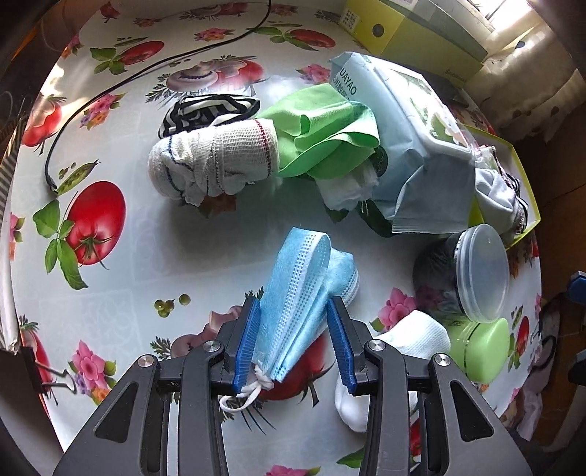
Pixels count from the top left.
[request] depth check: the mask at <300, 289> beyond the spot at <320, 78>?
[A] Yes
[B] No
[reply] [B] No
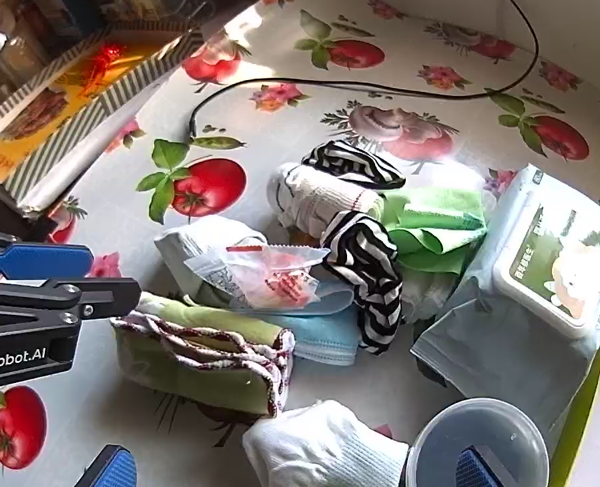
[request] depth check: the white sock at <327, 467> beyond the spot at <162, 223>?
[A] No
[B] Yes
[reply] [A] No
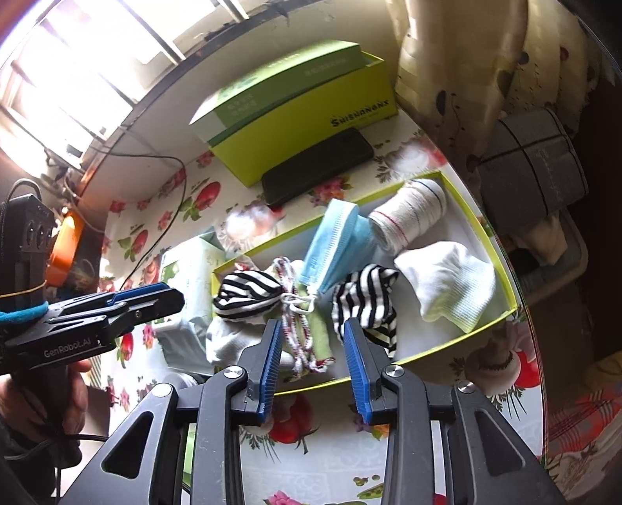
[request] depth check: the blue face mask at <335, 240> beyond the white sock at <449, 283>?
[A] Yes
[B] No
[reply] [A] Yes
